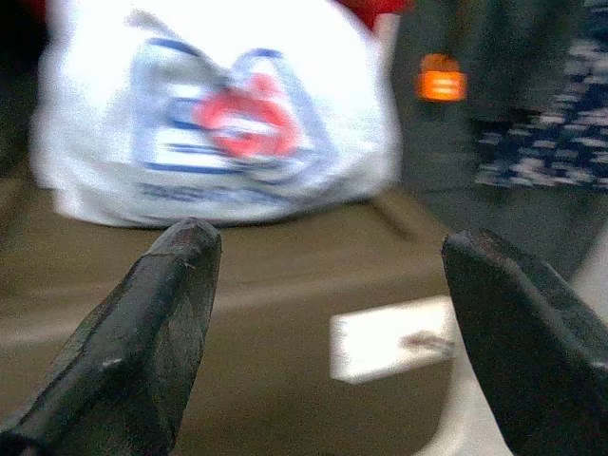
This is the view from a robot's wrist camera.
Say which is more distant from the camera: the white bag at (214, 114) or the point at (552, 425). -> the white bag at (214, 114)
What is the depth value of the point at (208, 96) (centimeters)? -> 30.4 cm
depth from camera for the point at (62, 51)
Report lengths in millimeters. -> 309 mm
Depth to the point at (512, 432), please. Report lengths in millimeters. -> 71 mm
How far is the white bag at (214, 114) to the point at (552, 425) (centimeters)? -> 29.4 cm
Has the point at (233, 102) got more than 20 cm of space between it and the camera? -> yep
